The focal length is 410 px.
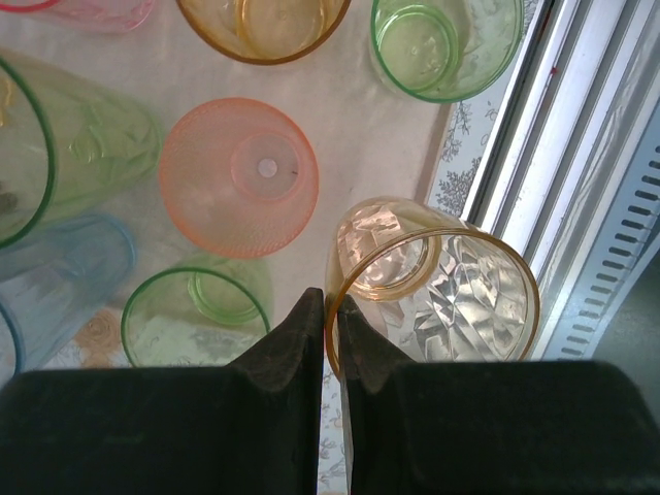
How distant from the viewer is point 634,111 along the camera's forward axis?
280mm

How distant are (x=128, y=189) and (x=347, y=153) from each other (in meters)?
0.159

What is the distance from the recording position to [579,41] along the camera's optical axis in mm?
268

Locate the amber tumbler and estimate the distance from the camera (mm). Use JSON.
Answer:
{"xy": [433, 299], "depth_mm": 187}

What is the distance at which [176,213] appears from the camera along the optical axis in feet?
0.641

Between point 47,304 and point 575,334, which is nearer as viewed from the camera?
point 47,304

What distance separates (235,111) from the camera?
0.182 meters

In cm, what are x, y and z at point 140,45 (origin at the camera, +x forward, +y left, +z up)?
(26.4, 12.2, 13.4)

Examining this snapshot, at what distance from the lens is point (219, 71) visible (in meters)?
0.268

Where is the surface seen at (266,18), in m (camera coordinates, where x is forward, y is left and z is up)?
(0.259, 0.038, 0.149)

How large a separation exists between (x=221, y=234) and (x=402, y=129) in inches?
6.00

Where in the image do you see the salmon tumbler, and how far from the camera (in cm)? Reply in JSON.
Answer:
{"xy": [237, 176], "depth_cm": 19.0}

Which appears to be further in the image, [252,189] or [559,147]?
[559,147]

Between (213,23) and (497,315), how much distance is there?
0.229 m

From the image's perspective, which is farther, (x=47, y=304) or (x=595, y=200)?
(x=595, y=200)

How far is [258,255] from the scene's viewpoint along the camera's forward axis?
200 millimetres

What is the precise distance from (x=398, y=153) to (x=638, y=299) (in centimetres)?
22.9

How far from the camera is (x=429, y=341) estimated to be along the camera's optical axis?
0.562 feet

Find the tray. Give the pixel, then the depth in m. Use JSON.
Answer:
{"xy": [361, 134], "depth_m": 0.280}

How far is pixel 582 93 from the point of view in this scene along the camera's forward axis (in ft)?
0.907

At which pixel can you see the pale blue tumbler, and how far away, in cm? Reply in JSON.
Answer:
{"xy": [62, 274], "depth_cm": 20.9}
